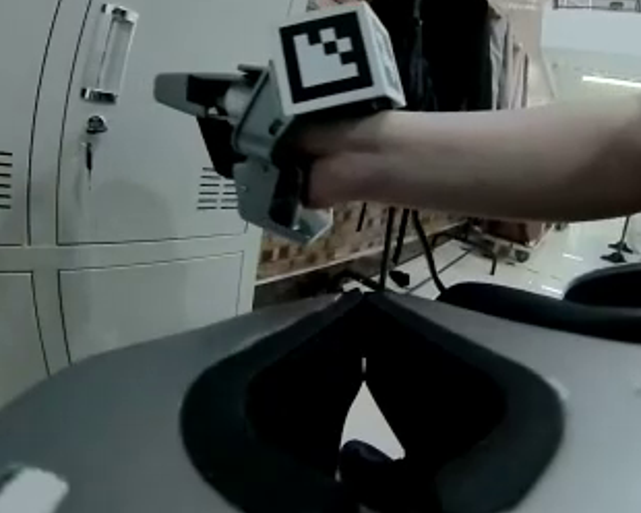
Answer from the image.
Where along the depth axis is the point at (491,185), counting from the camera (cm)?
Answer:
16.9 cm.
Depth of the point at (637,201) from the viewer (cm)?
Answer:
15.0 cm.
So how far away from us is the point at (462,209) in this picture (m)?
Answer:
0.190 m.
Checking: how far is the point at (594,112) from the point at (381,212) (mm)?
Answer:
1528 mm.
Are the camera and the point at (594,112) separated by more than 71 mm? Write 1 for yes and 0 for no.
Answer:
1
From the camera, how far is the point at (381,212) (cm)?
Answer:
165.2 cm.
